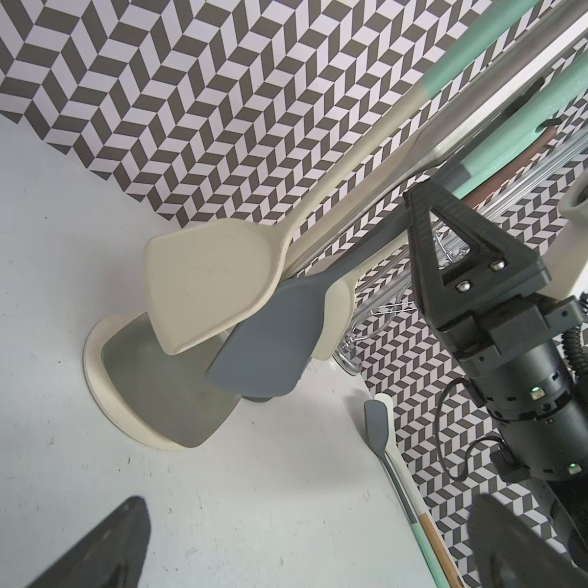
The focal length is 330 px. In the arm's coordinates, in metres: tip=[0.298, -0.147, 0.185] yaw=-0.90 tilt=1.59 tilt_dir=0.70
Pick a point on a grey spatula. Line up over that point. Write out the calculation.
Grey spatula: pixel (260, 364)
Where the gripper would land: below the image
Offset right in the image: about 0.022 m
Offset up in the image: about 0.153 m
Image right, in the arm's axes = (cos(yaw), sin(yaw)) = (cos(-0.90), sin(-0.90)) = (0.622, -0.783)
Image up, in the arm's axes = (-sin(yaw), cos(yaw)) = (0.783, 0.622)
Move = offset right * image right + offset up * image up = 0.022 * (0.622, -0.783) + 0.153 * (0.783, 0.622) = (0.133, 0.078) m
Goal = tip + move = (0.298, -0.147) + (0.133, 0.078) = (0.431, -0.069) m
Distance to move = sqrt(0.133^2 + 0.078^2) = 0.154 m
Lined up to begin with (within 0.02 m)? 0.154 >= 0.02, so no
